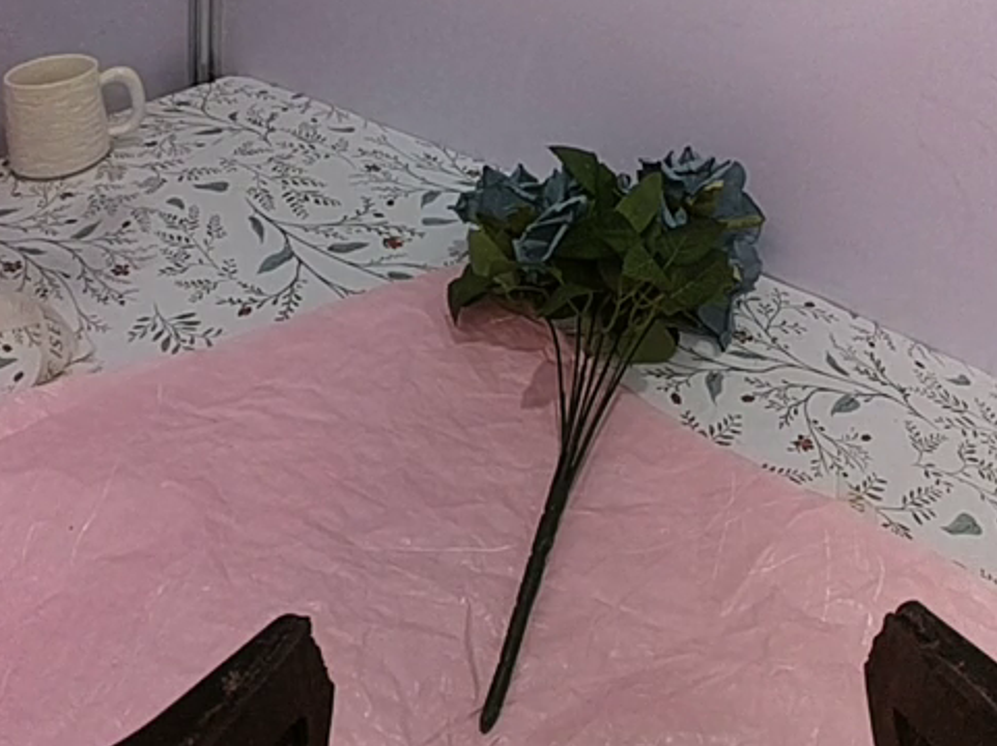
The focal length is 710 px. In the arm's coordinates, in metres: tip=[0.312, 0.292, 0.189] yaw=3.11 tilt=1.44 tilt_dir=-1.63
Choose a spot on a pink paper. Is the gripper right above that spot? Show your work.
Pink paper: pixel (340, 469)
Where the gripper would land: below the picture
Error right in the picture ≈ -0.093 m
Error up in the picture ≈ 0.177 m
Picture right, in the arm's axes = (cos(yaw), sin(yaw)) = (cos(3.11), sin(3.11)) = (-1.000, 0.032)
Picture up, in the arm's axes = (-sin(yaw), cos(yaw)) = (-0.032, -1.000)
Move = error right × picture right + error up × picture up = -0.093 × (-1.000, 0.032) + 0.177 × (-0.032, -1.000) = (0.087, -0.180) m
New position = tip + move = (0.312, 0.292) + (0.087, -0.180) = (0.399, 0.112) m
Distance to move = √(0.087² + (-0.180)²) = 0.200 m
Lined up (within 0.02 m)? 0.200 ≥ 0.02, so no
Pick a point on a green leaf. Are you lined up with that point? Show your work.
Green leaf: pixel (639, 206)
Where the gripper would land: below the picture
Error right in the picture ≈ 0.049 m
Error up in the picture ≈ 0.351 m
Picture right, in the arm's axes = (cos(yaw), sin(yaw)) = (cos(3.11), sin(3.11)) = (-1.000, 0.032)
Picture up, in the arm's axes = (-sin(yaw), cos(yaw)) = (-0.032, -1.000)
Move = error right × picture right + error up × picture up = 0.049 × (-1.000, 0.032) + 0.351 × (-0.032, -1.000) = (-0.060, -0.349) m
New position = tip + move = (0.312, 0.292) + (-0.060, -0.349) = (0.252, -0.057) m
Distance to move = √((-0.060)² + (-0.349)²) = 0.354 m
Lined up (within 0.02 m)? 0.354 ≥ 0.02, so no
